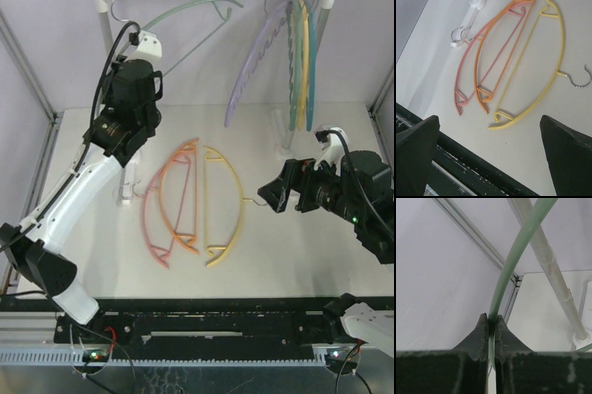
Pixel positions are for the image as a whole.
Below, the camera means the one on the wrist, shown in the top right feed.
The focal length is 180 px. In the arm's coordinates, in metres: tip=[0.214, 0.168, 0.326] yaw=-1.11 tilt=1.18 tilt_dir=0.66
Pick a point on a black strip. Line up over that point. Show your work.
Black strip: at (481, 163)
Where the gripper would land: (545, 133)
Gap right in the image ≈ -0.182 m
Gap up in the image ≈ -0.078 m
Image right, in the arm's axes = (cos(yaw), sin(yaw)) = (cos(-1.11), sin(-1.11)) = (0.445, -0.896)
Image up, in the arm's axes = (-sin(yaw), cos(yaw)) = (0.896, 0.445)
Move = gap right * image right + gap up * image up = -0.182 * (0.445, -0.896) + (-0.078) * (0.896, 0.445) = (-0.151, 0.128) m
New position = tip + move = (0.214, 0.168) + (-0.151, 0.128) = (0.063, 0.296) m
Length of the move = sqrt((-0.151)^2 + 0.128^2) = 0.198 m
Already lined up (within 0.02 m)? 0.198 >= 0.02, so no
